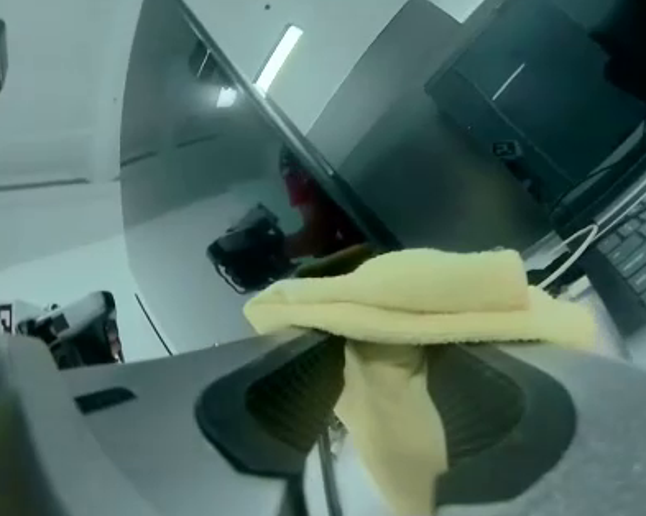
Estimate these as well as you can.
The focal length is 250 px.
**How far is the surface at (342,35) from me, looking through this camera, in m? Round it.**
The depth is 2.48 m.

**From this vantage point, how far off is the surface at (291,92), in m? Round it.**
Depth: 3.15 m.

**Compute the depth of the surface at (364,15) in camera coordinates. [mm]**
Depth: 2250 mm.

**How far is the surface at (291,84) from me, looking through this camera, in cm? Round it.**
Somewhere near 301 cm.

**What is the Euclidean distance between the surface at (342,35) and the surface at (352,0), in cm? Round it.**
About 50 cm.

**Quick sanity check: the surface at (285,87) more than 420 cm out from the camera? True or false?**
False

